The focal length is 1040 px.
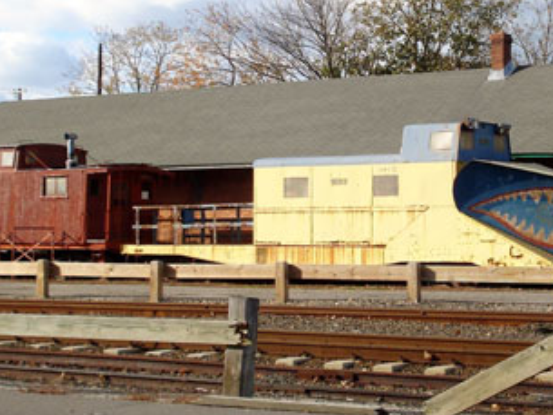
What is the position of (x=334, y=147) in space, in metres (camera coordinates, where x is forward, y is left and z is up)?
(31.44, -1.76, 1.81)

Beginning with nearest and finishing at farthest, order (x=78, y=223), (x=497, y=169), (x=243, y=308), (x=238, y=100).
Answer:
(x=243, y=308) < (x=497, y=169) < (x=78, y=223) < (x=238, y=100)

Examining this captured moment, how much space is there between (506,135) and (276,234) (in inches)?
242

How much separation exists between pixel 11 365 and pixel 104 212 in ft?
51.7

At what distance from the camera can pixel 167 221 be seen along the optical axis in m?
29.8

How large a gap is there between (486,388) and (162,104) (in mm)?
32709

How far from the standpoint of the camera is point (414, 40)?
50.9m

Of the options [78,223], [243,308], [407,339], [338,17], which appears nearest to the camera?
[243,308]

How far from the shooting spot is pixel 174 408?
9292 millimetres

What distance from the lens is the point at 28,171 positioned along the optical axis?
30.3m

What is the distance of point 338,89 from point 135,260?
10.8 m

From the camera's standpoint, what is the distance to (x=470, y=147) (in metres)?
23.4

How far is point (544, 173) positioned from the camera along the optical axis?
74.7 ft

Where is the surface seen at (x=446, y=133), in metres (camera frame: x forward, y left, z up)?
(23.24, -3.84, 1.67)

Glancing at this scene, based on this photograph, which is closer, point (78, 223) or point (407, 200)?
point (407, 200)

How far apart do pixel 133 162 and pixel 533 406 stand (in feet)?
83.7

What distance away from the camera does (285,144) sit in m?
32.7

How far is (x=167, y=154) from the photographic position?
111ft

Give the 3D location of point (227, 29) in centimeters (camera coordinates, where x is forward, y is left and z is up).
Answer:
(5558, 261, 950)

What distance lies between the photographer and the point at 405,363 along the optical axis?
12.5 metres

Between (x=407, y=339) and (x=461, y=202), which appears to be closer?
(x=407, y=339)

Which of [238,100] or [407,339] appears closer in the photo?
[407,339]

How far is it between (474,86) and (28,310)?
1977 centimetres
